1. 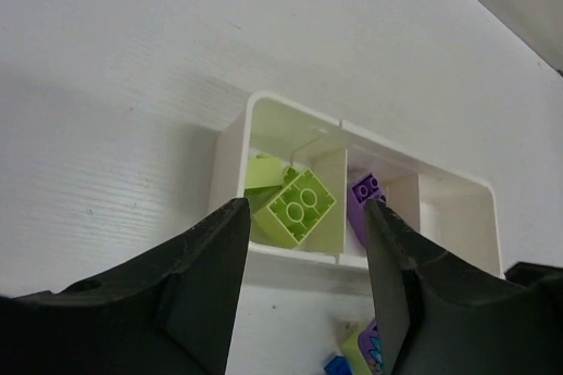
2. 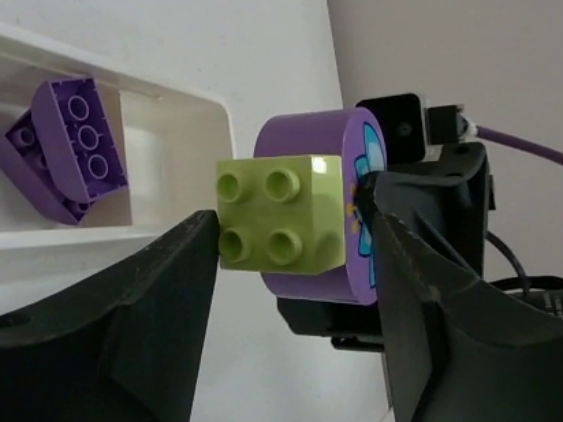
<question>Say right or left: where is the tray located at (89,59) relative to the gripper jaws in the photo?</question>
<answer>Left.</answer>
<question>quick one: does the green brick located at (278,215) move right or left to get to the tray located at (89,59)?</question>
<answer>Left.</answer>
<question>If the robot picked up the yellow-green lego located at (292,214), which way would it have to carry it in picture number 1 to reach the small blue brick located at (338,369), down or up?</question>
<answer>Down.</answer>
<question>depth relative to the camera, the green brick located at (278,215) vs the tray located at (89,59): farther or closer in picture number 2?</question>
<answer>Closer.</answer>
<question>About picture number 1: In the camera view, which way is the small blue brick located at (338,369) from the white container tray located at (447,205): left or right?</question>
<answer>Left.</answer>
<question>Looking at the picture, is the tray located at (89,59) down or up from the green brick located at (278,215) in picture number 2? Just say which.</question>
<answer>Up.</answer>
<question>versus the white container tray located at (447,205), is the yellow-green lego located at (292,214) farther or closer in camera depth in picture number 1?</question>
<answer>Closer.</answer>
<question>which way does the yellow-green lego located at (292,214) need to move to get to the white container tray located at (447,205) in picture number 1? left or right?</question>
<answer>Right.</answer>
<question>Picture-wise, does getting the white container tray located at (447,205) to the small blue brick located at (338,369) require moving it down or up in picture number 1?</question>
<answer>Down.</answer>
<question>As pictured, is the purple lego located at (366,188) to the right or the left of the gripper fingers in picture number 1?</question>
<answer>Right.</answer>
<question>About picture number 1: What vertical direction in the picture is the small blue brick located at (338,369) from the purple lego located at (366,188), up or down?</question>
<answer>Down.</answer>
